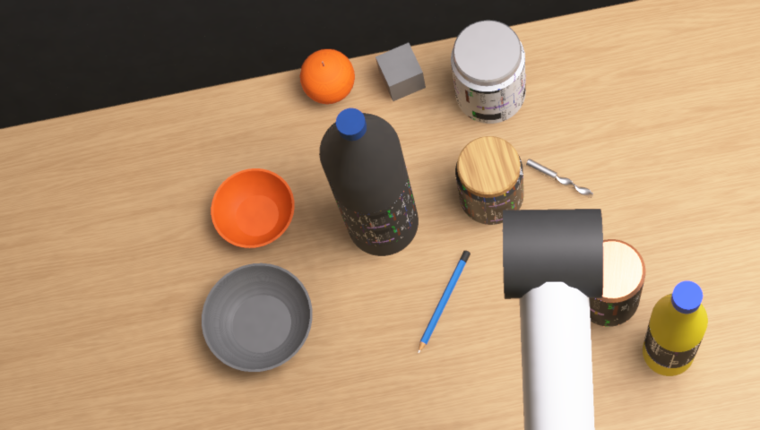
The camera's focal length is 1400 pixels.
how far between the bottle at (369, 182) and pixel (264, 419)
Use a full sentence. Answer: As the crow flies, the bottle at (369, 182) to pixel (264, 419) is 35 cm.
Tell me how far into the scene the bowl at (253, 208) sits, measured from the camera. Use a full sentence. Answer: From where the picture was taken, the bowl at (253, 208) is about 174 cm away.
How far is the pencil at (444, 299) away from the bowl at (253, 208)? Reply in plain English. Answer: Straight-line distance, the pencil at (444, 299) to the bowl at (253, 208): 27 cm.
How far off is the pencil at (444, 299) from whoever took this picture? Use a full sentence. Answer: The pencil at (444, 299) sits 167 cm from the camera.
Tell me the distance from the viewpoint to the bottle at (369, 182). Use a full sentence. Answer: The camera is separated from the bottle at (369, 182) by 149 cm.
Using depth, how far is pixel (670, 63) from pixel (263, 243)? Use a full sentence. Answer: Going straight from pixel (670, 63) to pixel (263, 243) covers 55 cm.
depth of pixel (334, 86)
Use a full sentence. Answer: The depth of pixel (334, 86) is 173 cm.
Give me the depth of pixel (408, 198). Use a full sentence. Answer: The distance from the camera to pixel (408, 198) comes out to 160 cm.
